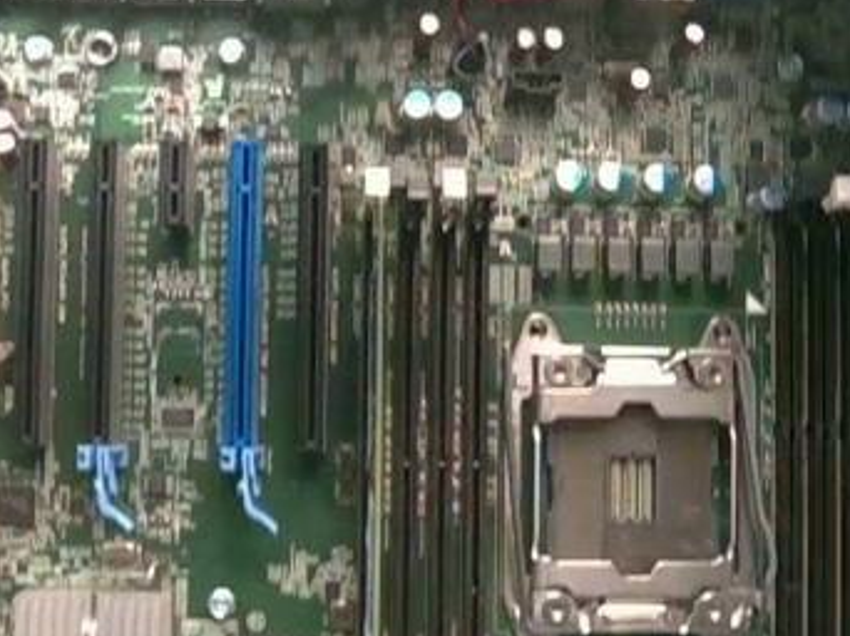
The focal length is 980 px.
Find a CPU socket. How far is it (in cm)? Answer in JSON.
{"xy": [620, 455], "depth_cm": 29.2}
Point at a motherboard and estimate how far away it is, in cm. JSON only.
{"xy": [416, 378], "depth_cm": 29.2}
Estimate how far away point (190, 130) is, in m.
0.296
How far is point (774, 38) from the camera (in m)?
0.301
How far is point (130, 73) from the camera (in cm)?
29.7
